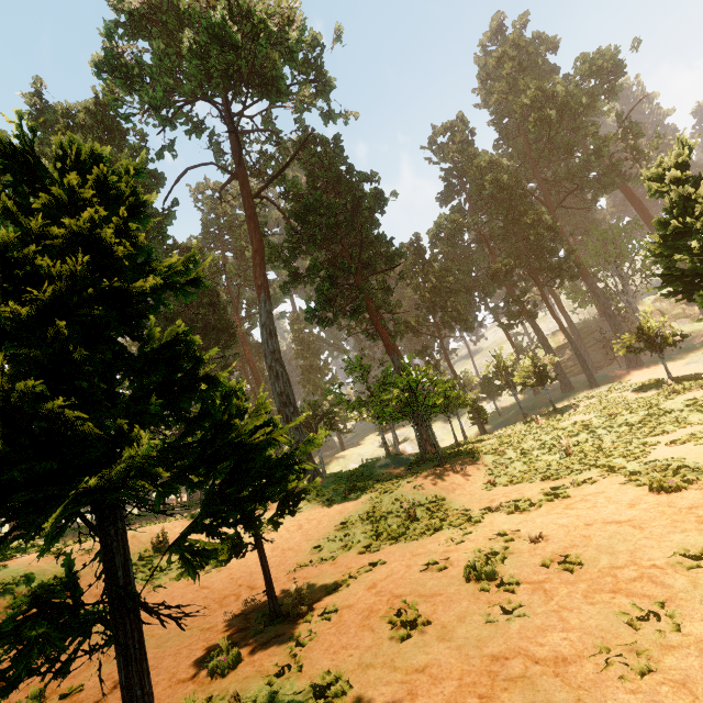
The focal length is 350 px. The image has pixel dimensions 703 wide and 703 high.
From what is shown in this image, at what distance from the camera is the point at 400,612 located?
7.09 meters

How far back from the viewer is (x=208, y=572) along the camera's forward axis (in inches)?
514

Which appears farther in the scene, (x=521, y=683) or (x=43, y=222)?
(x=521, y=683)

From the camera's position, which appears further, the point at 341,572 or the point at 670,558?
the point at 341,572

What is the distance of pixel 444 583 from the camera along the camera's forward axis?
25.5 feet

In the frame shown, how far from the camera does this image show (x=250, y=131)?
1259 inches

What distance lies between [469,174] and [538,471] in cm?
3780

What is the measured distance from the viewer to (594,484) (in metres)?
10.7

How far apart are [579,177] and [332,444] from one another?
56.1m

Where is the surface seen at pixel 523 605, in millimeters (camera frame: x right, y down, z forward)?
(3007, 4448, 6148)

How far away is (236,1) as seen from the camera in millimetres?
22609

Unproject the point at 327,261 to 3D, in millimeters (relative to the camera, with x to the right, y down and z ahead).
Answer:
(-2082, -7891, 30984)

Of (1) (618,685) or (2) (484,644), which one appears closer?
(1) (618,685)

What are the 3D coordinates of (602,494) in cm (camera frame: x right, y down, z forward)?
(701, 400, 982)

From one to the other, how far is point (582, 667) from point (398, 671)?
263cm

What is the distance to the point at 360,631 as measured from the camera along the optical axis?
6930 millimetres

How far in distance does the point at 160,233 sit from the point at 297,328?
32.1 metres

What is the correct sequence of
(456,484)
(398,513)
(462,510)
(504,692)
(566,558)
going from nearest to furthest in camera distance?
(504,692)
(566,558)
(462,510)
(398,513)
(456,484)

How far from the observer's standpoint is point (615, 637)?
4.89 m

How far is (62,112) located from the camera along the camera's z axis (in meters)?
30.6

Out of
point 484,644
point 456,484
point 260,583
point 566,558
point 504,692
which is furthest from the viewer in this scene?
point 456,484

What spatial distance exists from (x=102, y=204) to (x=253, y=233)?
25.5m

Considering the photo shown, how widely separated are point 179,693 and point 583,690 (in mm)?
7057
